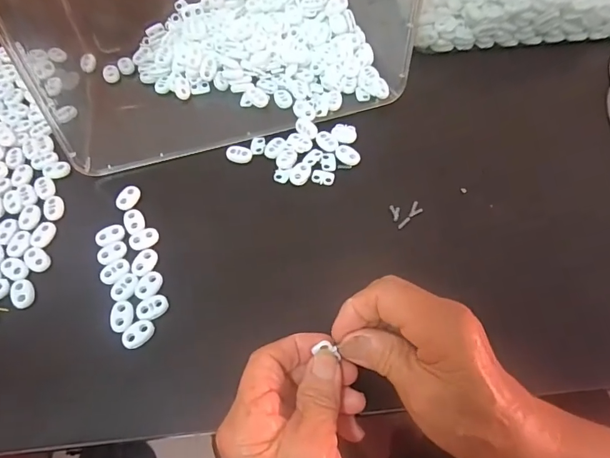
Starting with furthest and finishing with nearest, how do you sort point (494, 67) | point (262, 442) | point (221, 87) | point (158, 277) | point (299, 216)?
point (494, 67) > point (221, 87) > point (299, 216) > point (158, 277) > point (262, 442)

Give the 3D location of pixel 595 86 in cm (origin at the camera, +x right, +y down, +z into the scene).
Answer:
(27.5, -13.6, 43.4)

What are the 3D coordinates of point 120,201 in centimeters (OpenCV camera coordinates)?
(-15.1, -2.3, 34.3)

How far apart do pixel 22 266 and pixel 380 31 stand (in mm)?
380

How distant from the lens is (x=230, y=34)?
1.348 ft

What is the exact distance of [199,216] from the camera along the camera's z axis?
34.7 cm

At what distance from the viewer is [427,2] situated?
0.442 metres

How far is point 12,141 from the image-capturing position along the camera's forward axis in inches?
14.41

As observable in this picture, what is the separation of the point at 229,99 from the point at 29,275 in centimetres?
23.0

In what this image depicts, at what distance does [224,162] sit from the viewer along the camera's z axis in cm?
36.9

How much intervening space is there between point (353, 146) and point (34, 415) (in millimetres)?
317

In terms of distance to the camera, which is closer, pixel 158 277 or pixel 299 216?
pixel 158 277

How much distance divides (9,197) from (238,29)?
10.03 inches

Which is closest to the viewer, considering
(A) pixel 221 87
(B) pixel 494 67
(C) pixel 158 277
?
(C) pixel 158 277

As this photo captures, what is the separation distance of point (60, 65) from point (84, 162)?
0.148 meters

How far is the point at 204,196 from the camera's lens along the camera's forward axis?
35.5 centimetres

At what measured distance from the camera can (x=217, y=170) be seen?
365mm

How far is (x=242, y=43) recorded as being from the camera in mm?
412

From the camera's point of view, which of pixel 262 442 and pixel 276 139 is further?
pixel 276 139

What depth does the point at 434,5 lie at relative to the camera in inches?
17.34

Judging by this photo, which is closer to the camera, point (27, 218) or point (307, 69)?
point (27, 218)

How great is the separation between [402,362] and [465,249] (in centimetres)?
16.5

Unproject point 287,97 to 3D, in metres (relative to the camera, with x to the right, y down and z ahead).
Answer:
(-0.017, -0.121, 0.401)
